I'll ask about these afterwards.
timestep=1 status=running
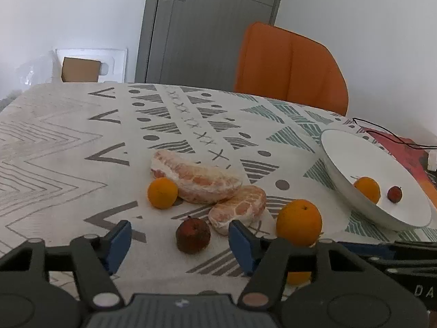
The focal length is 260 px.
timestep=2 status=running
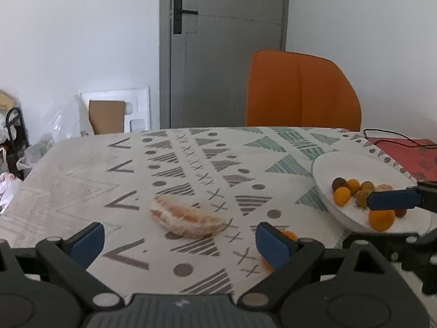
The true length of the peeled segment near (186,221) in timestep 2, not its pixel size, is 8 centimetres.
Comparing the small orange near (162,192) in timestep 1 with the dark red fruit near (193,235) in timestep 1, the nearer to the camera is the dark red fruit.
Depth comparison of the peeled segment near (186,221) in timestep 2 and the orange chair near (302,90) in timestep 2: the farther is the orange chair.
